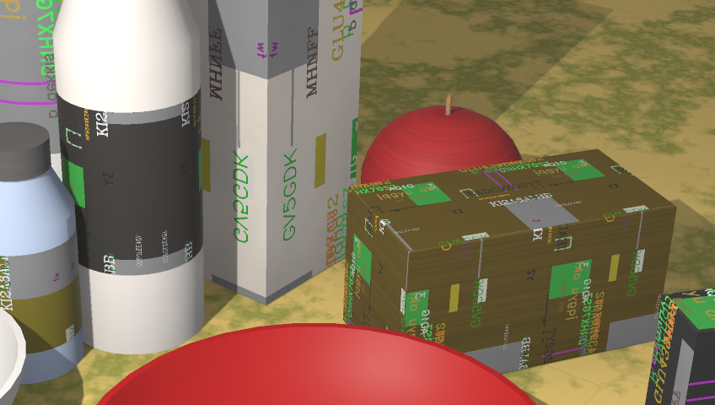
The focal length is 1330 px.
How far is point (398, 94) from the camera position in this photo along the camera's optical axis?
873 mm

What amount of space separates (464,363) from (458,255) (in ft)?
0.151

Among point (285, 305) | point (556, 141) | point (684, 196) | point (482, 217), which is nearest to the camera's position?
point (482, 217)

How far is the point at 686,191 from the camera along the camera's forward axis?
0.757 meters

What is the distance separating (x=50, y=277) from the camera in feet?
1.792

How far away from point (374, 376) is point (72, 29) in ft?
0.604

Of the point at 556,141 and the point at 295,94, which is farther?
the point at 556,141

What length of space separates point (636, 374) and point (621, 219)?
0.231ft

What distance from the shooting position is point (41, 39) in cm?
64.7

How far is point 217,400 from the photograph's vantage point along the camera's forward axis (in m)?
0.525

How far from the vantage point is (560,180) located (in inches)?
23.59

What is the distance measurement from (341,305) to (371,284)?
0.056 metres

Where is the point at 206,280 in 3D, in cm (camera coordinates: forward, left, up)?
(64.6, 7.3, -3.8)

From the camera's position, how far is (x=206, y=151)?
615 millimetres

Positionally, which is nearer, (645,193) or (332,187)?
(645,193)

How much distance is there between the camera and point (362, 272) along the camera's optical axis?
584mm

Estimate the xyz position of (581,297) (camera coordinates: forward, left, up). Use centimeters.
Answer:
(58.1, -9.8, -4.1)
